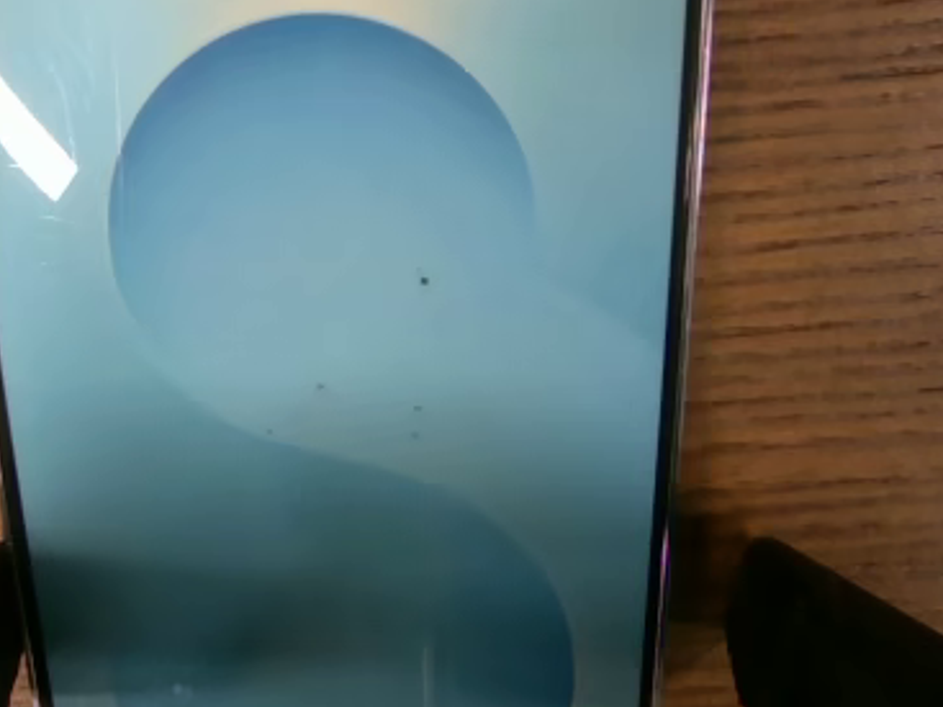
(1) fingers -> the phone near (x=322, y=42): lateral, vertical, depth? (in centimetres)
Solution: Left 0 centimetres; up 6 centimetres; forward 1 centimetre.
